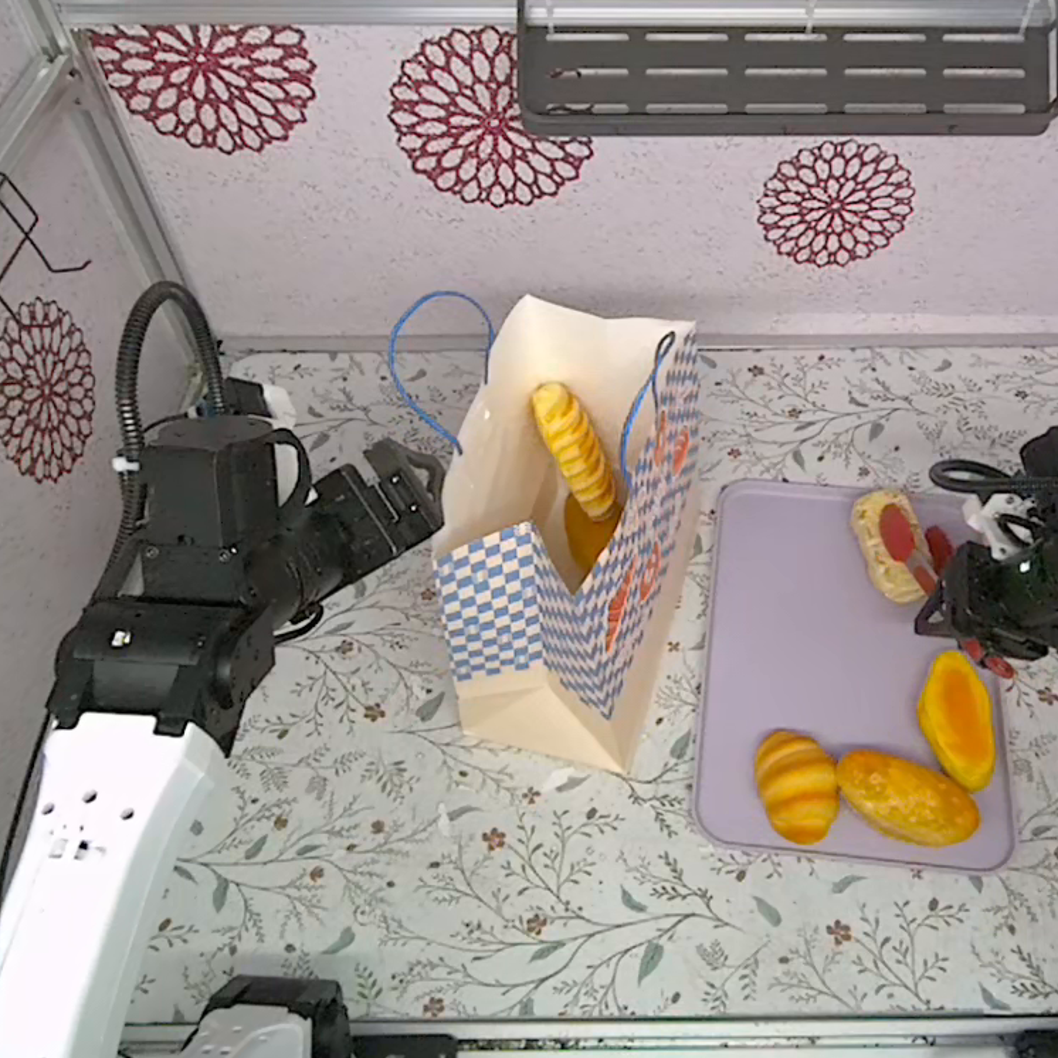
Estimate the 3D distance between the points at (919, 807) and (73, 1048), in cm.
62.1
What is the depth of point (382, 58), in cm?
100.7
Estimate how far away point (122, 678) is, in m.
0.483
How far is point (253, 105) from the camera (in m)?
1.043
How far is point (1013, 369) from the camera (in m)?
1.222
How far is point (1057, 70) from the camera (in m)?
0.931
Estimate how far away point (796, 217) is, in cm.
116.5
